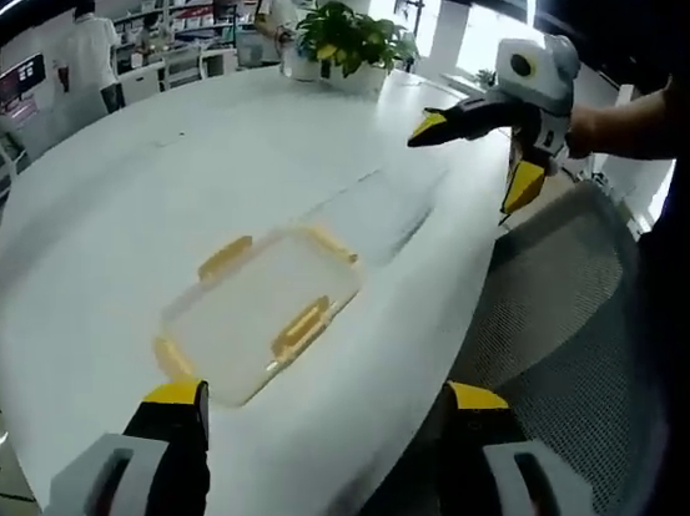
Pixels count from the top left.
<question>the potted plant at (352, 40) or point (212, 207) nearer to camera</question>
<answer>Point (212, 207)</answer>
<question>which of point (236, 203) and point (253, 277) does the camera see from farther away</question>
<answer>Point (236, 203)</answer>
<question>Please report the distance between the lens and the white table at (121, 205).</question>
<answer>27.5 centimeters</answer>
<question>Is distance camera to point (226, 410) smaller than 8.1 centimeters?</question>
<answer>No</answer>
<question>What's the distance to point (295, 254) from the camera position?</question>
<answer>26.5 centimeters</answer>
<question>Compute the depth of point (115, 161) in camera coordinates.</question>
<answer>35.3 centimeters</answer>
